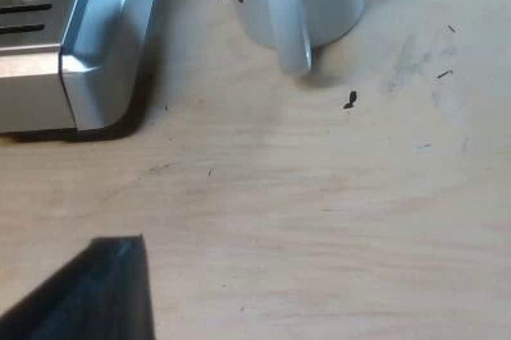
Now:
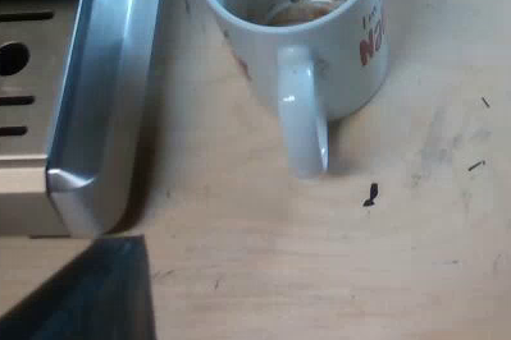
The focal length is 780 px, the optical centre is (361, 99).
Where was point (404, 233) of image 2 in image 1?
[380, 126]
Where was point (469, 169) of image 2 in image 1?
[438, 77]
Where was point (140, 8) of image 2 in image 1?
out of view
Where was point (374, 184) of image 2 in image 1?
[353, 92]
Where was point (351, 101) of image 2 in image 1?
[332, 25]
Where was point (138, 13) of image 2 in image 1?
out of view
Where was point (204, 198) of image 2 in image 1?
[199, 109]
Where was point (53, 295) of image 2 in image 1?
on the gripper
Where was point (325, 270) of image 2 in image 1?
[309, 157]
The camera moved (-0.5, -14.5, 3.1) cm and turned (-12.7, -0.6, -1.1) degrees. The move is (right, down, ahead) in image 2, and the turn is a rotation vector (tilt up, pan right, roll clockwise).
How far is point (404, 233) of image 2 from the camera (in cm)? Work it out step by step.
Same point in image 1: (380, 126)
Lens distortion: small
Corrected for the turn = (380, 126) rotated by (12.7, 0.6, 1.1) degrees = (390, -48)
Shift in y = -48 - 233 = -281 px
Pixels from centre = -48 - 99 = -147 px
Depth = (focal length * move down - pixels from centre * move ahead) / shift = (780 * (-14.5) - (-147) * 3.1) / (-281) = (-11310 - (-455.7)) / (-281) = -10854.3 / (-281) = 38.6 cm
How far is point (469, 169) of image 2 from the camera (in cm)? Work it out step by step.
Same point in image 1: (438, 77)
Lens distortion: small
Corrected for the turn = (438, 77) rotated by (12.7, 0.6, 1.1) degrees = (451, -99)
Shift in y = -99 - 169 = -268 px
Pixels from centre = -99 - 99 = -198 px
Depth = (focal length * move down - pixels from centre * move ahead) / shift = (780 * (-14.5) - (-198) * 3.1) / (-268) = (-11310 - (-613.8)) / (-268) = -10696.2 / (-268) = 39.9 cm
